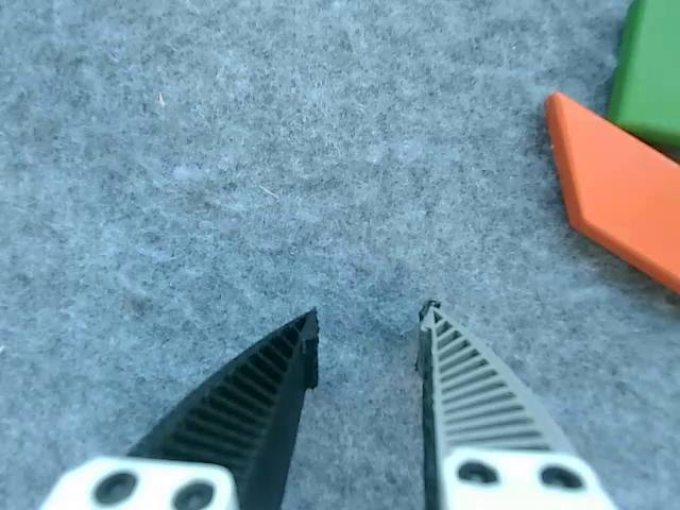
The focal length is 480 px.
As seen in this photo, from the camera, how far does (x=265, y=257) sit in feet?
0.436

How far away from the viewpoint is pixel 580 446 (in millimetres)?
122

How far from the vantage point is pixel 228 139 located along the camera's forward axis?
0.443 ft

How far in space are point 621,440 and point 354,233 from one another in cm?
8.5

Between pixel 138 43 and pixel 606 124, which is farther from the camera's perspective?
pixel 138 43

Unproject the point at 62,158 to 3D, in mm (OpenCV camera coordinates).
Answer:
(-80, -28, 138)

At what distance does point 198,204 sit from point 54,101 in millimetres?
52

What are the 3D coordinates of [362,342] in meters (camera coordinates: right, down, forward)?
(0.006, 0.024, 0.130)

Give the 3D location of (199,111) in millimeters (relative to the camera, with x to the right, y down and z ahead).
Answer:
(-40, -41, 136)

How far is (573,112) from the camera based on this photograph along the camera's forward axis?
11.9 centimetres

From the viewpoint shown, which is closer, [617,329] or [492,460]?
[492,460]

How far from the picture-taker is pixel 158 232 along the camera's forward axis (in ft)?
0.444

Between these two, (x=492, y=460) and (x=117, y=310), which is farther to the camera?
(x=117, y=310)

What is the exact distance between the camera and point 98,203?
0.137m

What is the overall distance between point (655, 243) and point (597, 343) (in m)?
0.029

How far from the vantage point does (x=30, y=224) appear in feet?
0.453

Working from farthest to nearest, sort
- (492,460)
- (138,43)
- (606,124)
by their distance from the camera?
(138,43) → (606,124) → (492,460)

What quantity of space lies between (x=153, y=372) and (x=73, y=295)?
0.032 m

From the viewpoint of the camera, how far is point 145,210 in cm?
13.6

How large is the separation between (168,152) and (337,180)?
49 millimetres

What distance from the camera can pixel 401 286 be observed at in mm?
130

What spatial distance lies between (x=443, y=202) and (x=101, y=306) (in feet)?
0.327

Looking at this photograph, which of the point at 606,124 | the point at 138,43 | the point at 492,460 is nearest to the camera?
the point at 492,460
